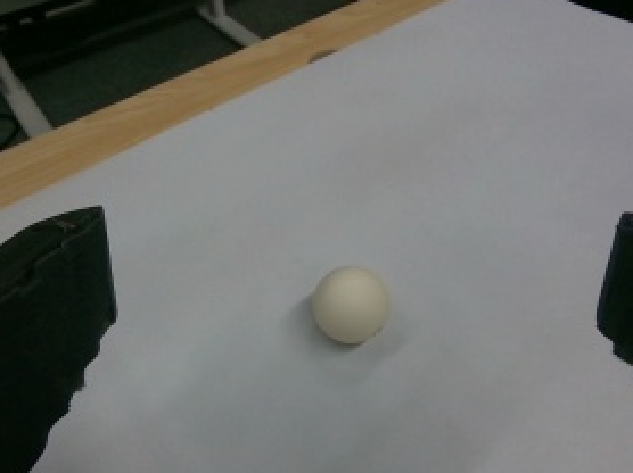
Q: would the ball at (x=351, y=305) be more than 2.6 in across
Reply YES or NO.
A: NO
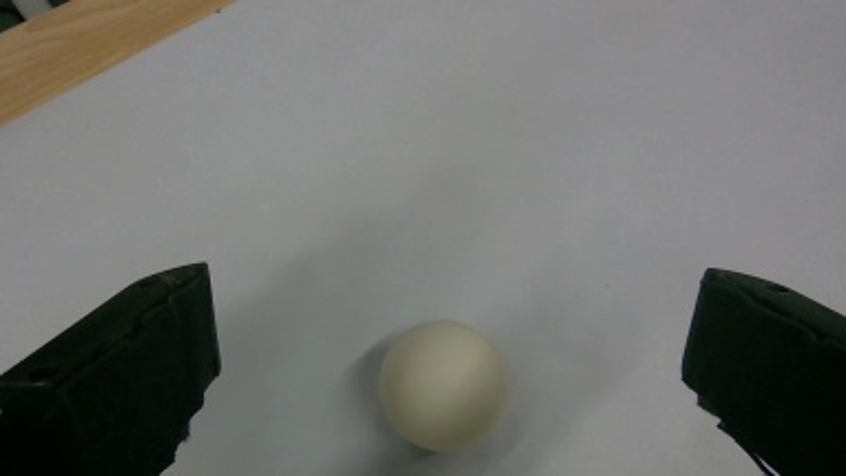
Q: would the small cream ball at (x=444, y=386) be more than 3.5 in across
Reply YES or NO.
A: NO
